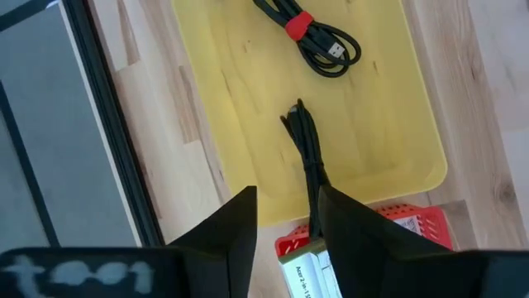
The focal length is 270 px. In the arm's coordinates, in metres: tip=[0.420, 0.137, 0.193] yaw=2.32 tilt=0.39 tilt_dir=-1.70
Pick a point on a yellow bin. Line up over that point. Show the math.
Yellow bin: at (397, 124)
Going straight down, the gripper lands at: (316, 165)
Error right in the picture ≈ 0.079 m
Error up in the picture ≈ 0.038 m
Picture right, in the arm's axes = (cos(yaw), sin(yaw)) = (cos(2.32), sin(2.32)) = (-0.681, 0.732)
Picture up, in the arm's axes = (-sin(yaw), cos(yaw)) = (-0.732, -0.681)
Move = error right * picture right + error up * picture up = 0.079 * (-0.681, 0.732) + 0.038 * (-0.732, -0.681) = (-0.082, 0.032) m
Target = tip + move = (0.420, 0.137) + (-0.082, 0.032) = (0.338, 0.169) m
Length of the move = sqrt((-0.082)^2 + 0.032^2) = 0.088 m
Lined up before the move (within 0.02 m)? 0.088 >= 0.02, so no
